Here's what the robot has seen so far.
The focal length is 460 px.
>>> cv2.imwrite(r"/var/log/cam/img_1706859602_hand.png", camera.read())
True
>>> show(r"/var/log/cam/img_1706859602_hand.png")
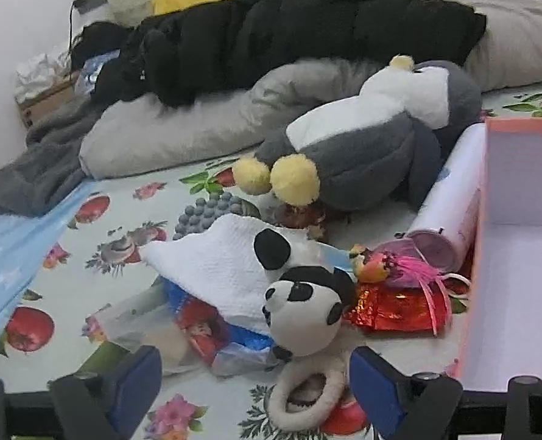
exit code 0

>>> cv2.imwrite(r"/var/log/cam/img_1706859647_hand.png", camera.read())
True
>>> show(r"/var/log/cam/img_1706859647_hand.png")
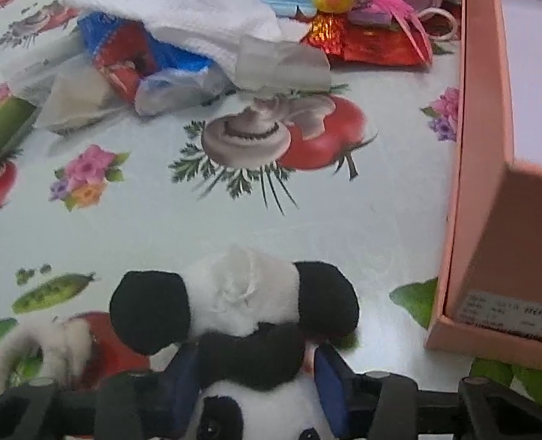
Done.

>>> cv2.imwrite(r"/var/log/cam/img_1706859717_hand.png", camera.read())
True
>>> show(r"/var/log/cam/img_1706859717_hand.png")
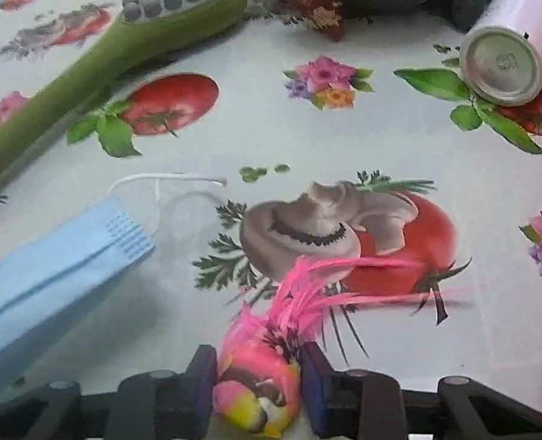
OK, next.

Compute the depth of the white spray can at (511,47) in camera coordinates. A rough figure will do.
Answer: Approximately 0.24 metres.
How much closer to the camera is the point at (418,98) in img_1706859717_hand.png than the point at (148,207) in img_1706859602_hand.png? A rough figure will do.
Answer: 0.38 metres.
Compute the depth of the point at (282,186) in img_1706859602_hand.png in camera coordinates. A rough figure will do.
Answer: Approximately 0.43 metres.
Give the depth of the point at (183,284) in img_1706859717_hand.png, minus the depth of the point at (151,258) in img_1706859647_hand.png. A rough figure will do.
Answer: -0.04 metres.
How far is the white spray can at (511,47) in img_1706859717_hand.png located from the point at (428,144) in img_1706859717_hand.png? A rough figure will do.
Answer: Approximately 0.09 metres.
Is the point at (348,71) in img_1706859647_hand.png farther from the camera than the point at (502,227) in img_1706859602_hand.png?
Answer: No.
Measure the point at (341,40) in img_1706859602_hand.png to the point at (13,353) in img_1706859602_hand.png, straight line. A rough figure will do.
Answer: Approximately 0.61 metres.
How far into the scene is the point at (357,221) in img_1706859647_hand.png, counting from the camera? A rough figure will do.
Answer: Approximately 0.23 metres.
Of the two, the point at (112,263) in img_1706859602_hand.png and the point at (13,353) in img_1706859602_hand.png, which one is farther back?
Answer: The point at (112,263) in img_1706859602_hand.png.
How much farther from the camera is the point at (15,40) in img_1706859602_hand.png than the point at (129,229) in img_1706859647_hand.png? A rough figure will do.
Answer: 1.43 metres.
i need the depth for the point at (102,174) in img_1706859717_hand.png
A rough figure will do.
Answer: Approximately 0.26 metres.
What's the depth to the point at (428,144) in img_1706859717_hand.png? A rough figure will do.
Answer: Approximately 0.25 metres.
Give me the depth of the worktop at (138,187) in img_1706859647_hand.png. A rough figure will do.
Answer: Approximately 0.28 metres.
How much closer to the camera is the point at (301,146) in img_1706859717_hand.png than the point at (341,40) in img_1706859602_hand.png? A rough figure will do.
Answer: 0.37 metres.
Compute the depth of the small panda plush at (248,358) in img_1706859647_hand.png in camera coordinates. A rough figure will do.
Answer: Approximately 0.15 metres.
